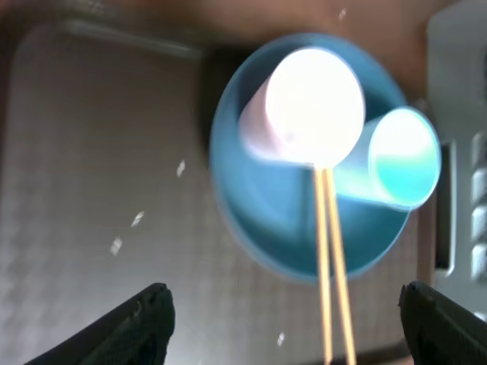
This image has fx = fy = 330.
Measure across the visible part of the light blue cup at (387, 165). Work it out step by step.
Actual span: about 7.6 cm
Edges: (379, 202), (402, 108)
Span in the image = sqrt((402 - 379)^2 + (202 - 108)^2) = 97 px
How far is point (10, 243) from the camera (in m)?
0.212
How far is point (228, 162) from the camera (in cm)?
27.3
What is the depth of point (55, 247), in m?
0.223
